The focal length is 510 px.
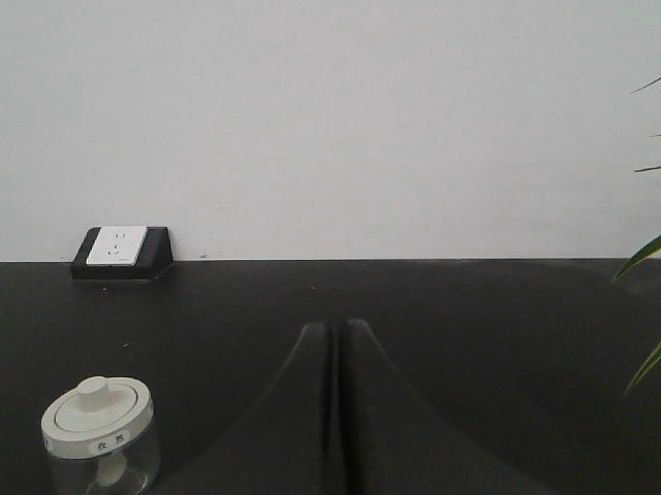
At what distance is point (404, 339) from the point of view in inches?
25.82

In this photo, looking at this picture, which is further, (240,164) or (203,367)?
(240,164)

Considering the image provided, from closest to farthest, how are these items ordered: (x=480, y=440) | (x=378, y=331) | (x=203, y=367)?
1. (x=480, y=440)
2. (x=203, y=367)
3. (x=378, y=331)

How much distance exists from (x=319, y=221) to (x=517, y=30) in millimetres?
441

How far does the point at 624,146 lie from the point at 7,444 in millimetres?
930

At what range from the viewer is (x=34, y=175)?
3.067 ft

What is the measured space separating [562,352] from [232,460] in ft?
2.075

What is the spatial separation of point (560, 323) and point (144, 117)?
0.727m

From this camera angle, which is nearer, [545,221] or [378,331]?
[378,331]

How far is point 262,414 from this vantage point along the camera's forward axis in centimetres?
8.0

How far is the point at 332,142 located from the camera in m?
0.866

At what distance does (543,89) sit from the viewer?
81.3 cm

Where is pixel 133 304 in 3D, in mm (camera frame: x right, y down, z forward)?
(-300, 113, 787)

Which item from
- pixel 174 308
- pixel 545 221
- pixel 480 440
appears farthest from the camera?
pixel 545 221

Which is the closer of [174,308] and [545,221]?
[174,308]

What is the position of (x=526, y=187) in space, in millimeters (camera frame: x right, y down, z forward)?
(334, -76, 872)

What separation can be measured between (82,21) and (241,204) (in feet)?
1.270

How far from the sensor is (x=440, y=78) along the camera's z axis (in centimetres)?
81.7

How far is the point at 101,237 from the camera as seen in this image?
3.027 ft

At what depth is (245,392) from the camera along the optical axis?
56.3 centimetres

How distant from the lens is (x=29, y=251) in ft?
3.248

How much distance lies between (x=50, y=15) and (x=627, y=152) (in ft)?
3.155

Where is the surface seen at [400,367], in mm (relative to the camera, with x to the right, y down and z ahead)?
(82, 159, 596)
